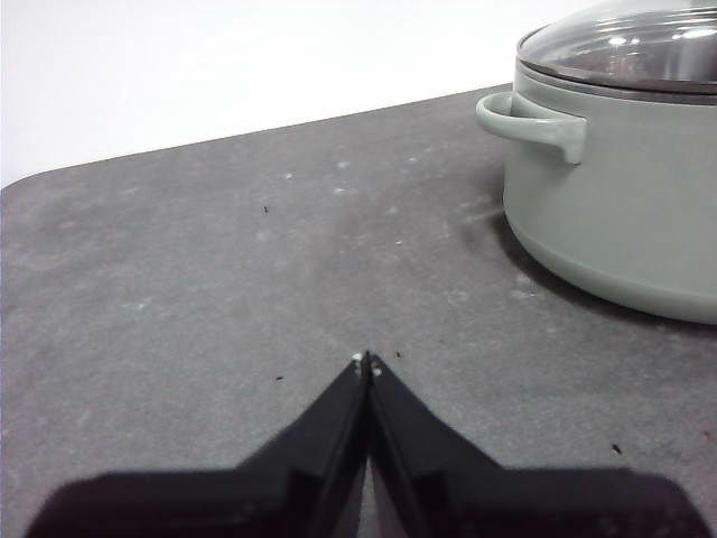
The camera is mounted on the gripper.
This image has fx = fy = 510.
| the point at (x=681, y=413) distance to camera | 249 mm |
| Euclidean the point at (x=681, y=413)–the pot at (x=611, y=213) | 105 mm |
| camera-to-pot at (x=611, y=213) distance | 273 mm |
